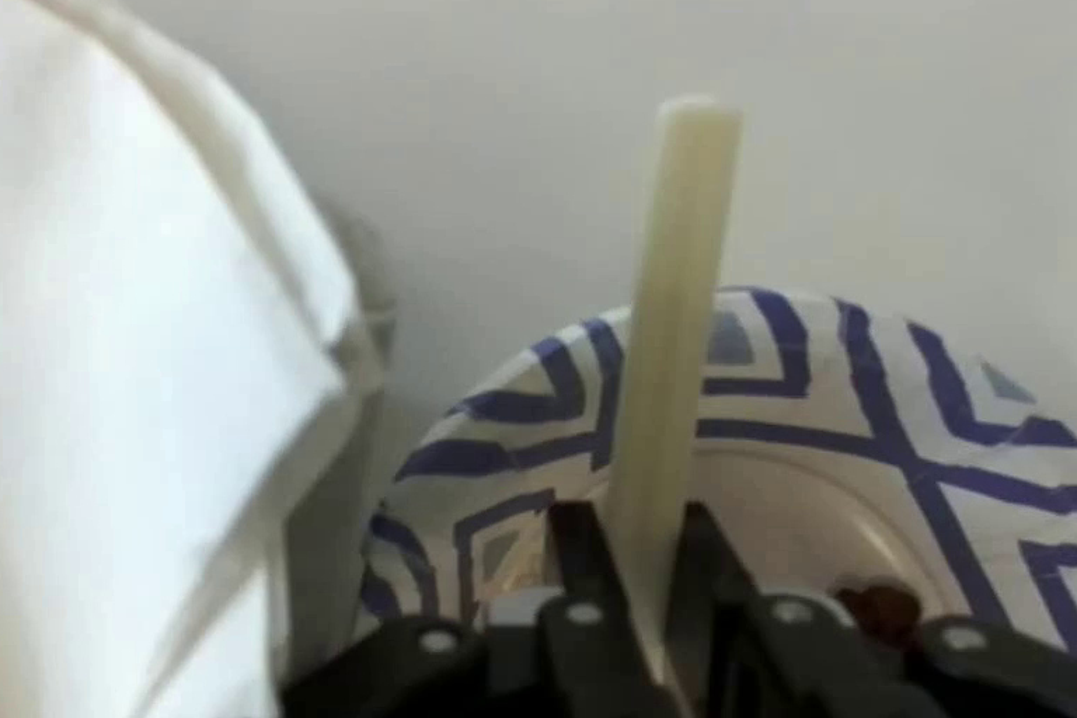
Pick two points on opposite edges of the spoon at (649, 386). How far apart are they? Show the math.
Actual span ≈ 1.1 cm
Edge pixels: (621, 383), (698, 392)
Span in the image = sqrt((698 - 621)^2 + (392 - 383)^2) = 78 px
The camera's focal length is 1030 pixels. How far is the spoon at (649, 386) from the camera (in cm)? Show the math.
Distance = focal length * actual span / span in the image = 1030 * 1.1 / 78 = 14.5 cm
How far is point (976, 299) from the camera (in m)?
0.22
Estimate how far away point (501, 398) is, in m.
0.17
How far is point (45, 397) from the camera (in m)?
0.13
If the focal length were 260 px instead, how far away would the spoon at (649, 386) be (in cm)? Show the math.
Distance = focal length * actual span / span in the image = 260 * 1.1 / 78 = 3.7 cm
